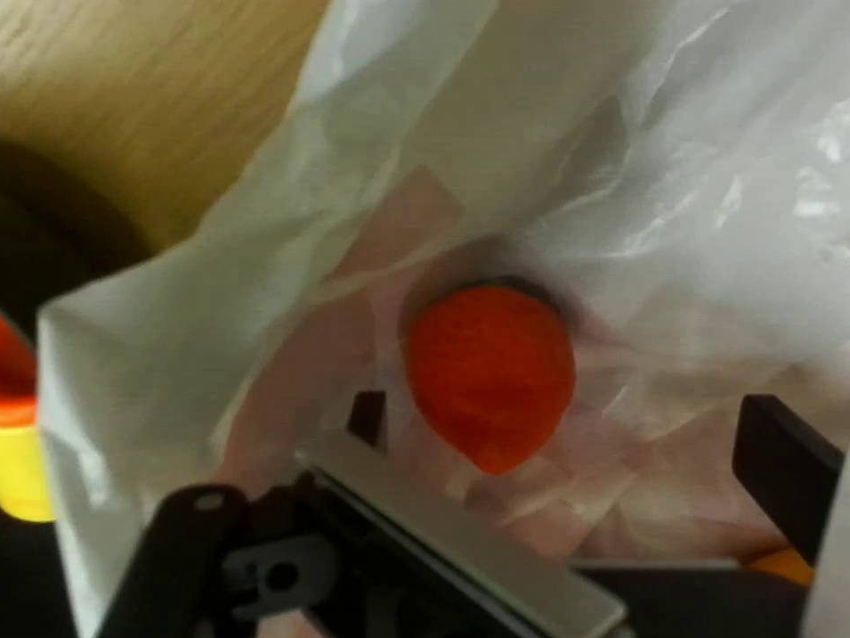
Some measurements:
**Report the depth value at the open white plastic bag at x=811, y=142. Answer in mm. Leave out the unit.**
149

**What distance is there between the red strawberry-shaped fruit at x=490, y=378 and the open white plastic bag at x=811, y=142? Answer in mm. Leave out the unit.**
92

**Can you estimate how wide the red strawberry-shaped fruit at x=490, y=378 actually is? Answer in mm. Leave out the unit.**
45

